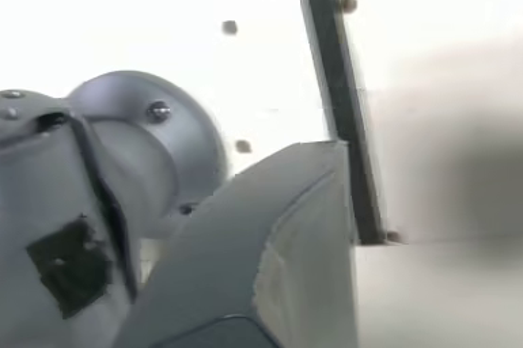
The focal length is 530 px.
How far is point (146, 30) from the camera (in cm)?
28.8
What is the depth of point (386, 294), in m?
0.341
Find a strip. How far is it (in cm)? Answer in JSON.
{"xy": [344, 114], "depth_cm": 29.1}
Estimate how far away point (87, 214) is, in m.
0.220
